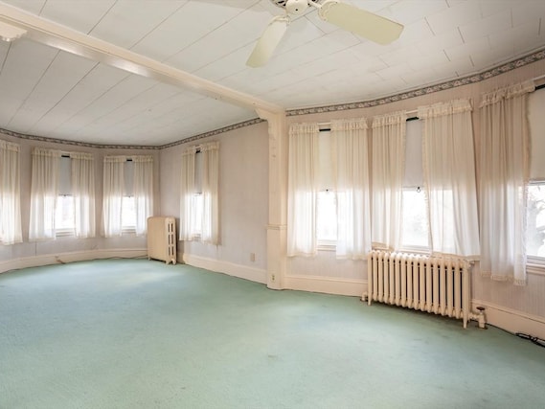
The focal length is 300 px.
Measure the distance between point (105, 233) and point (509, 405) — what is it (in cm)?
715

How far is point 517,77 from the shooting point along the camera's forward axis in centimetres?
291

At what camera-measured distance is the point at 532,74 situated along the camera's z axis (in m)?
2.81

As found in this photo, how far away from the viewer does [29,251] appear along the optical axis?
19.2 feet

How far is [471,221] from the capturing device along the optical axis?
10.5ft

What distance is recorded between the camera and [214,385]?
2084 millimetres

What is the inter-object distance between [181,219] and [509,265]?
5339 mm

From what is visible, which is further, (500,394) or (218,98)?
(218,98)

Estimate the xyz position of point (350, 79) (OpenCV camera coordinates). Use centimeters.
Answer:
(86, -138, 333)

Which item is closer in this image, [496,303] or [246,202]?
[496,303]

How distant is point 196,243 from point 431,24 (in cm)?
515

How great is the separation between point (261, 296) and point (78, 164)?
5.20m

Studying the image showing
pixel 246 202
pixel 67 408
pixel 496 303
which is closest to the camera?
pixel 67 408

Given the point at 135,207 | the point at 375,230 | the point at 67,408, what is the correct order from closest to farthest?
the point at 67,408 → the point at 375,230 → the point at 135,207

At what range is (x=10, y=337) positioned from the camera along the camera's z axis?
9.19ft

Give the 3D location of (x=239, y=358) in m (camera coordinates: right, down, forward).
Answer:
(-0.27, 1.26, 2.44)

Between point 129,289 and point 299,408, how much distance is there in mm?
3360

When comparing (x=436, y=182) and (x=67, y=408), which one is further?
(x=436, y=182)

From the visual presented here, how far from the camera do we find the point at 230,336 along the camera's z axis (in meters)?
2.84

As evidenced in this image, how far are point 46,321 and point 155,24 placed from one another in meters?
3.18

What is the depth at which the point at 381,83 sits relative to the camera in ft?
11.3

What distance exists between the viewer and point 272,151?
14.5 ft

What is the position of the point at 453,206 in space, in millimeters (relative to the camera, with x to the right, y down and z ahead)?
(1962, 21, 3288)
